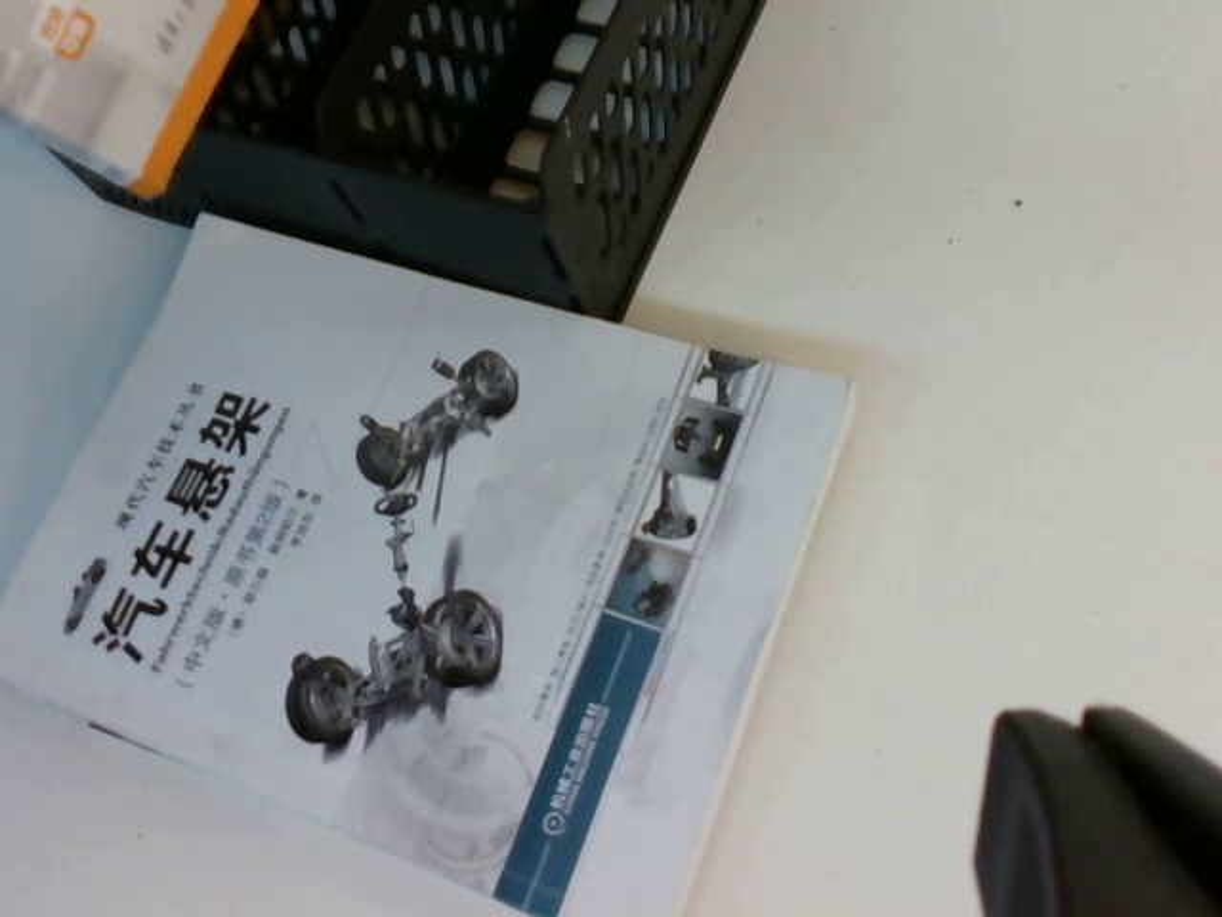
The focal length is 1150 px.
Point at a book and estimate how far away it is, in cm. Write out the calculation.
Position in the image: (417, 554)
Edge pixels: (318, 821), (502, 296)
Apparent span = √((502 − 318)² + (821 − 296)²) = 556 px
True span ≈ 19.4 cm
Distance = focal length × true span ÷ apparent span = 1150 × 19.4 ÷ 556 = 40.1 cm
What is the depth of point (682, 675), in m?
0.363
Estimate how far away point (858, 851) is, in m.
0.365
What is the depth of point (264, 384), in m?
0.449
